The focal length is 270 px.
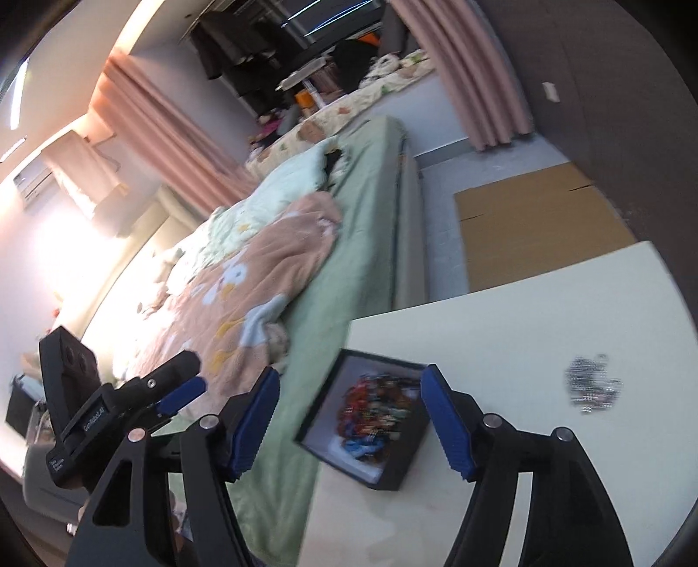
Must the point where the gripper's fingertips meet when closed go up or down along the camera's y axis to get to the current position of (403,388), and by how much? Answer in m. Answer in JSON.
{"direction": "down", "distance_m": 0.057}

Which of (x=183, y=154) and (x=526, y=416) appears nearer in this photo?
(x=526, y=416)

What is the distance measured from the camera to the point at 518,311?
25.2 centimetres

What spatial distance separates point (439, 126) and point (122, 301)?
99.41 inches

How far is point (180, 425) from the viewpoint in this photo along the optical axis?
0.487 metres

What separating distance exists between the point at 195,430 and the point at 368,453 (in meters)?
0.188

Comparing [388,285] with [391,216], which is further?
[391,216]

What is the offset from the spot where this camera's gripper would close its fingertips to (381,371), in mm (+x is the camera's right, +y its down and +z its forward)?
(34, 43, 154)

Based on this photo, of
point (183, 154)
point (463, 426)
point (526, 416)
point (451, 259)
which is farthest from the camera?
point (183, 154)

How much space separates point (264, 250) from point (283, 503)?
19.57 inches

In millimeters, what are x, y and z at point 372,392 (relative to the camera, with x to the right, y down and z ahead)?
(24, 96, 263)

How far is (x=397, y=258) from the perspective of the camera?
713 millimetres

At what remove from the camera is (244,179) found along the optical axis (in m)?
1.829

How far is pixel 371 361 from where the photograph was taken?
27.9 cm

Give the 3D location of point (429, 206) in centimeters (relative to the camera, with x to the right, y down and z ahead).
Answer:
(41.9, -47.8, 128.6)

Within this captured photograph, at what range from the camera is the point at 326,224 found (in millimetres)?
610

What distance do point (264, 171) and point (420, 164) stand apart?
1.138 metres

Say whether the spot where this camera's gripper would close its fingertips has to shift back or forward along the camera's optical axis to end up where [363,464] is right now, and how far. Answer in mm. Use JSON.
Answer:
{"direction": "forward", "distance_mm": 109}

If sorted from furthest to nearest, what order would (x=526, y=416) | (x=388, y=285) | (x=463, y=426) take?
(x=388, y=285)
(x=526, y=416)
(x=463, y=426)

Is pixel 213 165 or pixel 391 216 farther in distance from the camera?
pixel 213 165

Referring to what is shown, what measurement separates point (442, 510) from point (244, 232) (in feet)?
3.220

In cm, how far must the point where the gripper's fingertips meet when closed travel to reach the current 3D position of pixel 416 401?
10.6

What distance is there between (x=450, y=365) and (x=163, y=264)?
1.643 m

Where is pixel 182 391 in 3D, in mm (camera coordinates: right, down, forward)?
(-108, 60, 143)

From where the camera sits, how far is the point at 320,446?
0.863ft

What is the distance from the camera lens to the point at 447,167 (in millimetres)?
1430

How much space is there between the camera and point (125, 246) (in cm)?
163.5
